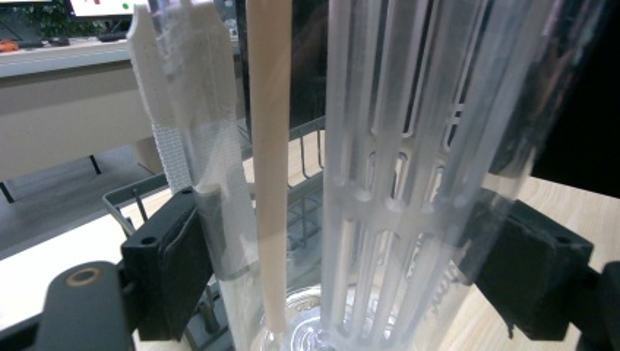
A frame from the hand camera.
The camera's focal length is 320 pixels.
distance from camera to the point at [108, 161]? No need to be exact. 2.1 m
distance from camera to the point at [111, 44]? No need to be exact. 1.3 m
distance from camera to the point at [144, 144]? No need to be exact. 1.8 m
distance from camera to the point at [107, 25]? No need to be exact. 1.6 m
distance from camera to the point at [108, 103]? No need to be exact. 1.4 m
